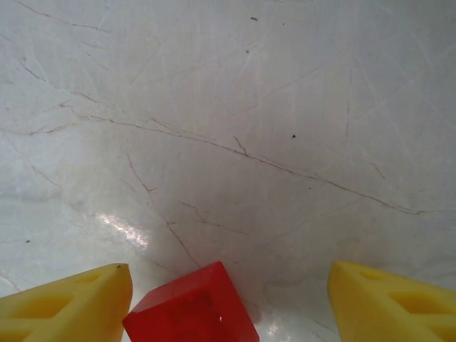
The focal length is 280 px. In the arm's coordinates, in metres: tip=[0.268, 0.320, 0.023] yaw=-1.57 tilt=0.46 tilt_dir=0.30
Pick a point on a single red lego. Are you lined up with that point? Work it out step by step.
Single red lego: pixel (193, 310)
Going straight down, the gripper lands at: (229, 277)
Offset right in the image ≈ -0.010 m
Offset up in the image ≈ -0.007 m
Image right, in the arm's axes = (cos(yaw), sin(yaw)) = (cos(-1.57), sin(-1.57)) = (0.001, -1.000)
Image up, in the arm's axes = (-sin(yaw), cos(yaw)) = (1.000, 0.001)
Move = offset right × image right + offset up × image up = -0.010 × (0.001, -1.000) + (-0.007) × (1.000, 0.001) = (-0.007, 0.010) m
New position = tip + move = (0.268, 0.320) + (-0.007, 0.010) = (0.261, 0.330) m
Length of the move = √((-0.007)² + 0.010²) = 0.012 m
Lined up (within 0.02 m)? 0.012 < 0.02, so yes
